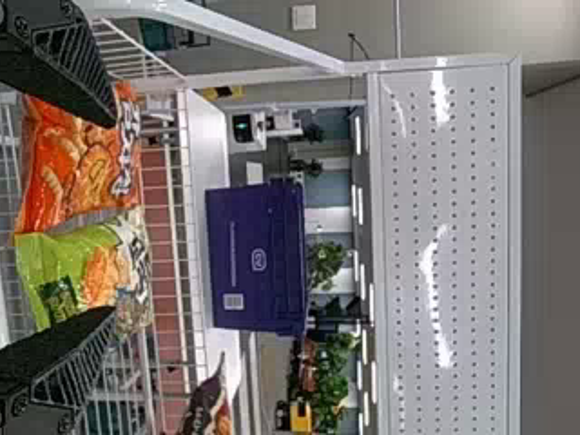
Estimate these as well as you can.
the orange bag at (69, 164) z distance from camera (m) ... 0.33
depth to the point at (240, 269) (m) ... 1.37
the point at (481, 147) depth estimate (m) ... 0.52
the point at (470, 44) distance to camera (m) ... 2.07
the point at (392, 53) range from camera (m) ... 2.11
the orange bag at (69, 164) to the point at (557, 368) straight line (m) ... 3.11
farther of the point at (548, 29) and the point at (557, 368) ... point at (557, 368)
